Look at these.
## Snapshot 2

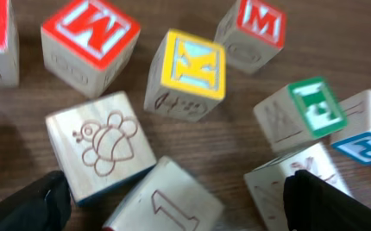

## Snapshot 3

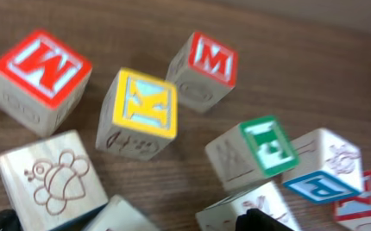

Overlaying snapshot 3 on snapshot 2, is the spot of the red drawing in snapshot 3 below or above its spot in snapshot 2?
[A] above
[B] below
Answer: [B] below
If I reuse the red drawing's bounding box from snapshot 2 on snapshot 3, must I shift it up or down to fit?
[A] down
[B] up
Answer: [A] down
